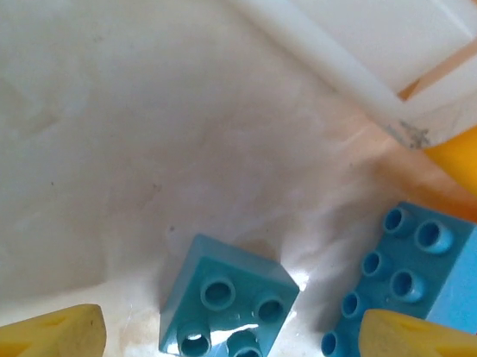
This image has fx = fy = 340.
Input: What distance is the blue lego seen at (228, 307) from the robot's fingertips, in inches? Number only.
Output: 0.2
